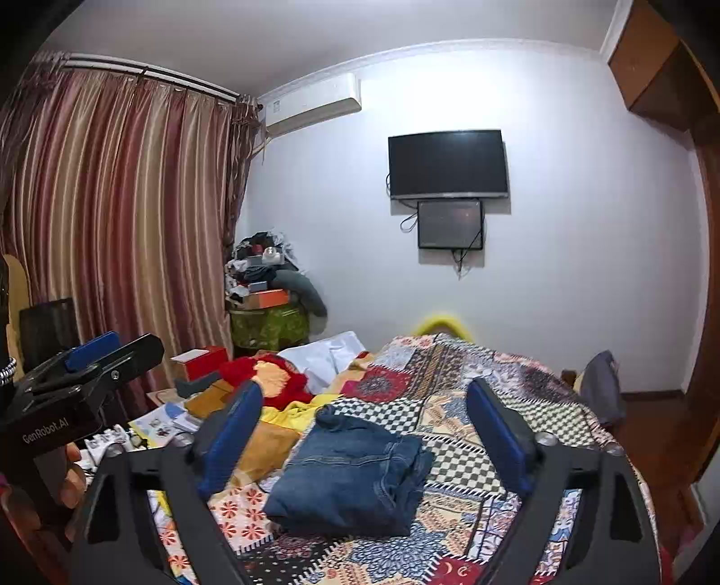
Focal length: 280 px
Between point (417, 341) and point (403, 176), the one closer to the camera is point (417, 341).
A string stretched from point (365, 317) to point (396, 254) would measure 0.5 m.
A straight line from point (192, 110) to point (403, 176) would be 1.7 m long.
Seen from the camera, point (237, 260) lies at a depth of 1.9 m.
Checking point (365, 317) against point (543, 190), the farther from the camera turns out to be point (365, 317).
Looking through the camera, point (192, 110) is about 1.4 m away.
